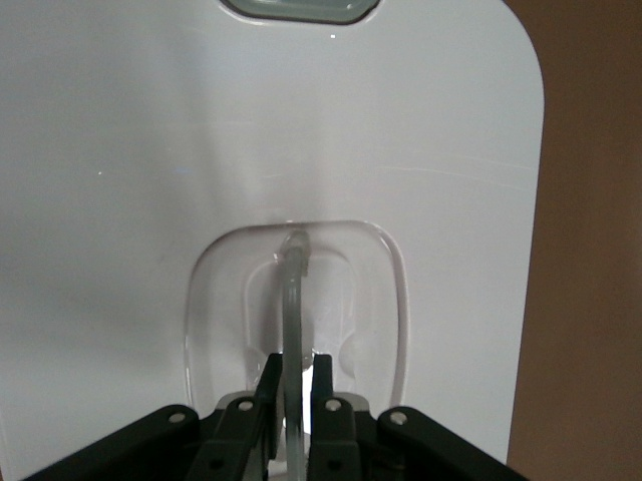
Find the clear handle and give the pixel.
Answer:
(292,302)

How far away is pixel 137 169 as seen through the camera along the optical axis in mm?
147

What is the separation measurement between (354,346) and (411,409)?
0.062 metres

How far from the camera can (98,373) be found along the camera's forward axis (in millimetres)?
158

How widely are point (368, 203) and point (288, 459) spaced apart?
0.346 ft

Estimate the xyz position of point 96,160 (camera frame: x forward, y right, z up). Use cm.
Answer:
(14.1, -8.3, 3.1)

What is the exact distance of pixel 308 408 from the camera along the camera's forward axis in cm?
15.2

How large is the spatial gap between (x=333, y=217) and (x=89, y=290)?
0.100 metres

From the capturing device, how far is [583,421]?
448 millimetres

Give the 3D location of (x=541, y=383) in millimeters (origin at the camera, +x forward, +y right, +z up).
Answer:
(415, 234, -149)

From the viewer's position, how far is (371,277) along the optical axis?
0.171 metres

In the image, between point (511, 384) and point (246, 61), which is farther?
point (511, 384)

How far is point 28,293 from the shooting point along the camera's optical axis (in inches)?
5.59

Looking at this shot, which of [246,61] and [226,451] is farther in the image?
[246,61]

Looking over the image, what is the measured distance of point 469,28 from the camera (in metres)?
0.170

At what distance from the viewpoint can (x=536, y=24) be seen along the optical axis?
1.082 ft

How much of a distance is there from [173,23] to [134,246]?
0.085 metres

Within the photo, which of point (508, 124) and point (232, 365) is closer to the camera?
point (232, 365)
